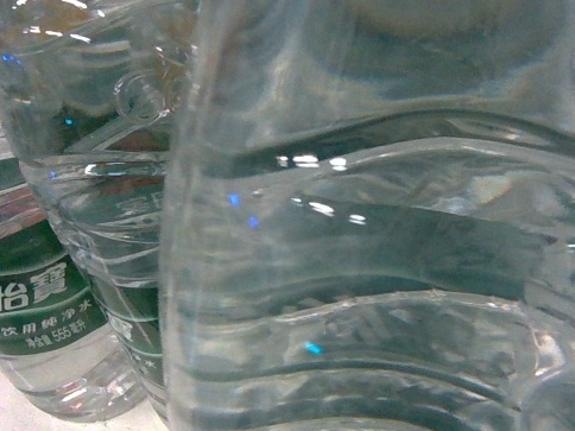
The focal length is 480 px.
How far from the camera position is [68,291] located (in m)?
0.166

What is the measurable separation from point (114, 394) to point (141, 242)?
123mm

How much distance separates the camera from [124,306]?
0.133 meters

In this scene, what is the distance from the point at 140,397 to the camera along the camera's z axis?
0.725 ft

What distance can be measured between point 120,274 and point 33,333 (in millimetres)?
66

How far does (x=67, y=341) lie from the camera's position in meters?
0.177

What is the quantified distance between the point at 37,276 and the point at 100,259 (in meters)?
0.045

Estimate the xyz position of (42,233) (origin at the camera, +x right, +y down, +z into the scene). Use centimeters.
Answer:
(-7.4, 0.6, 15.1)

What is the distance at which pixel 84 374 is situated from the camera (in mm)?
194

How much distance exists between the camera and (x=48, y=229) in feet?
0.496

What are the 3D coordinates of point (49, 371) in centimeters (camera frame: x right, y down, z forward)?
(-9.0, 5.9, 18.5)

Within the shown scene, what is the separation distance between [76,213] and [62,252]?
46mm

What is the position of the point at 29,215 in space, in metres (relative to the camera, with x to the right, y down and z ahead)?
(-0.076, 0.000, 0.146)

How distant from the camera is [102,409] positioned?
0.701 ft

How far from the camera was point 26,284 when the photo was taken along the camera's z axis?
156 mm

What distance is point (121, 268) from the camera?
12.4 centimetres
